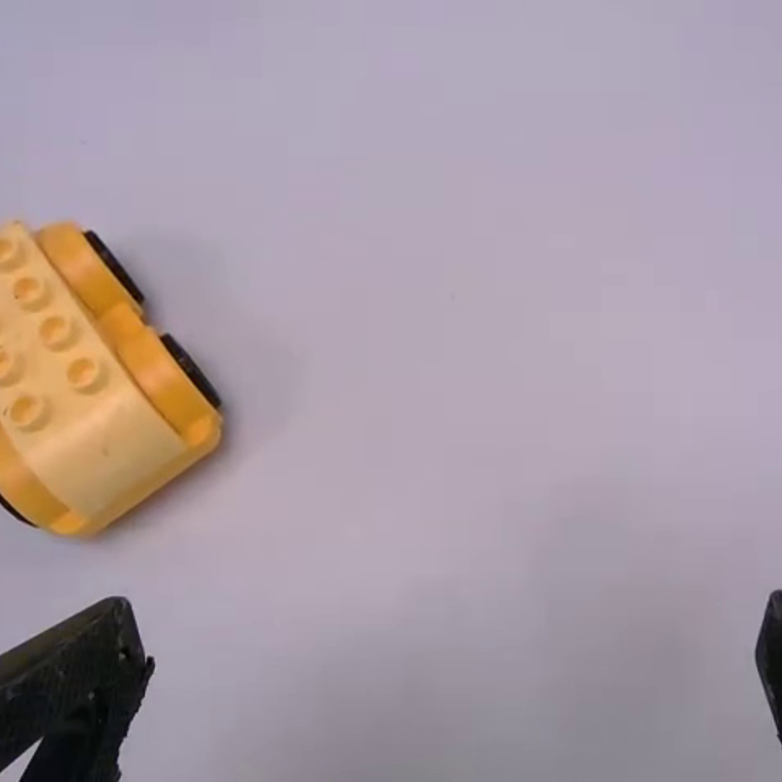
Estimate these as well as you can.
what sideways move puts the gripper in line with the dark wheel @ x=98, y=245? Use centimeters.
Left 10.6 cm.

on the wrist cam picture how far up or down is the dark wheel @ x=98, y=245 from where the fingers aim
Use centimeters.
Up 3.1 cm.

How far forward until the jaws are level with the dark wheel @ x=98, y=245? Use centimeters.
Around 12.1 cm.

